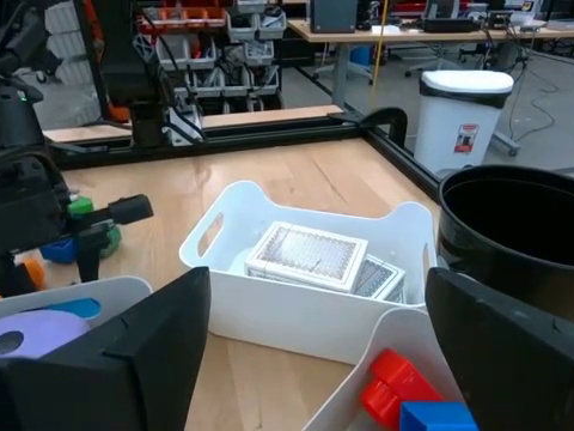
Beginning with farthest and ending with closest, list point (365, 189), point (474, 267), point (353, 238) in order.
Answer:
point (365, 189)
point (353, 238)
point (474, 267)

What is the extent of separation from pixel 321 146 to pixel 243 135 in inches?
5.22

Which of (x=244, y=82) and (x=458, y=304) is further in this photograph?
(x=244, y=82)

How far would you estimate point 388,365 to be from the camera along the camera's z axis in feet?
0.777

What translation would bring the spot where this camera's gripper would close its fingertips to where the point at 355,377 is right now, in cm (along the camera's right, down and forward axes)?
(3.3, 8.1, 12.9)

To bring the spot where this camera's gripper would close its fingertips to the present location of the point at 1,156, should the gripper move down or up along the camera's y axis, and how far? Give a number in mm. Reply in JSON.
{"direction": "up", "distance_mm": 59}

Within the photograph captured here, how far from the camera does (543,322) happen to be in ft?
0.236

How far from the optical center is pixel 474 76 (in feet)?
6.513

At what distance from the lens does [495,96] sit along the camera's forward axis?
1875mm

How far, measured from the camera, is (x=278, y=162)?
2.001ft

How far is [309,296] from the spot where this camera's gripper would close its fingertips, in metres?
0.163

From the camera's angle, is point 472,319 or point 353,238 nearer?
point 472,319

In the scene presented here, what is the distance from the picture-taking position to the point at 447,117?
1.945m

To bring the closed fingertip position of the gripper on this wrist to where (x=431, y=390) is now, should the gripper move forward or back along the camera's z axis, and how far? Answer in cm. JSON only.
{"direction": "forward", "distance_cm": 12.0}

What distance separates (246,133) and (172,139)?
0.415 feet

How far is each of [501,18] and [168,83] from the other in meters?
2.491

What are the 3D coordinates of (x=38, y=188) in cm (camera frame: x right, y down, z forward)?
(-17.4, -1.9, 26.8)

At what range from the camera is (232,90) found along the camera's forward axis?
7.036 feet

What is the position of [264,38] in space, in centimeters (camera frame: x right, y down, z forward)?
(-11.6, -92.0, 201.5)

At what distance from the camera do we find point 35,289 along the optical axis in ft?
1.029

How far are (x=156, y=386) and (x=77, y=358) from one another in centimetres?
1.7

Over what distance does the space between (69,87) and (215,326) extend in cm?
292.2

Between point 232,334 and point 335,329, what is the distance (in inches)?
3.58

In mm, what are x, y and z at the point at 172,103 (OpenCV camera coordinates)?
(-175, -171, 591)

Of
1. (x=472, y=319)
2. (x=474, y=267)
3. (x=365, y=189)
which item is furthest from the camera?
(x=365, y=189)

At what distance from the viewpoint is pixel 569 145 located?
9.068ft

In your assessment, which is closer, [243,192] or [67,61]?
[243,192]
